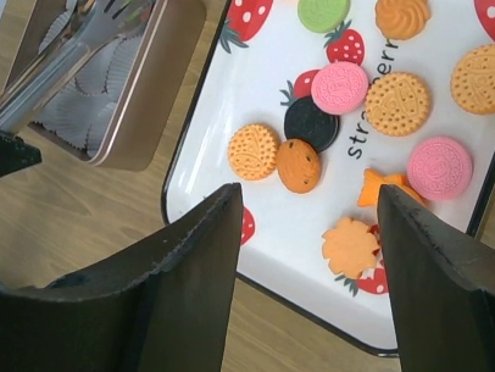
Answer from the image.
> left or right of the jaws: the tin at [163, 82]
Pretty sure it's left.
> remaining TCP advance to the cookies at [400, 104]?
15.6 cm.
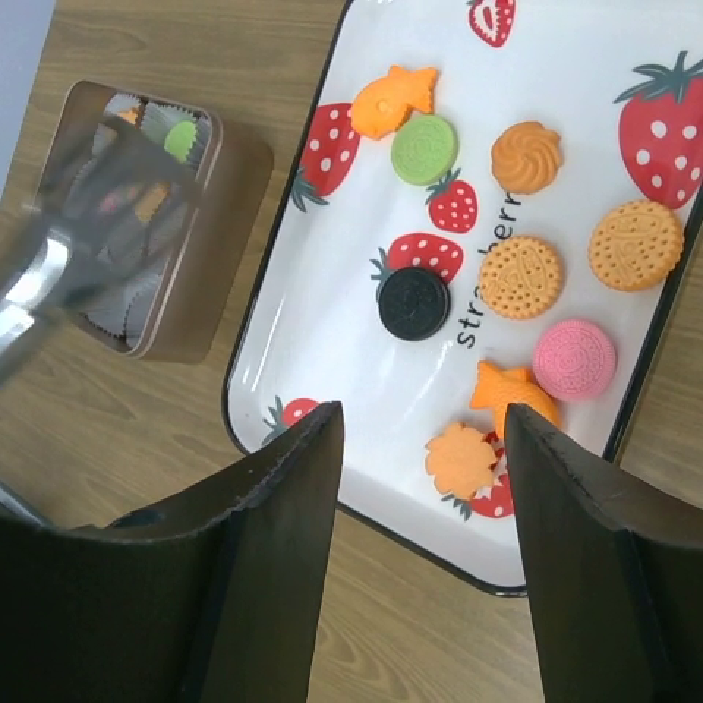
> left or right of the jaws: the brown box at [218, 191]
Pretty sure it's left.
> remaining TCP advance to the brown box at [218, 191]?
25.4 cm.
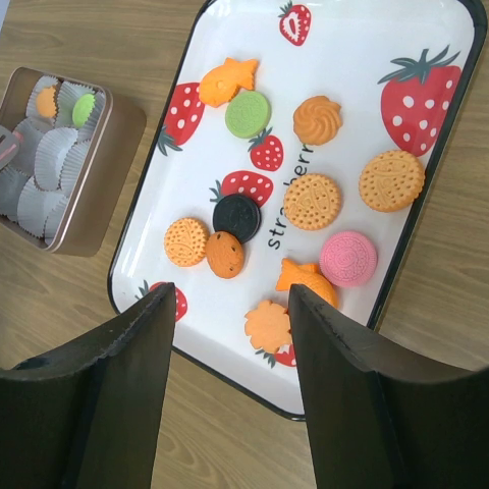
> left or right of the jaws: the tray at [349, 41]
Pretty sure it's right.
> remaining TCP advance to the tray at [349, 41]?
26.4 cm.
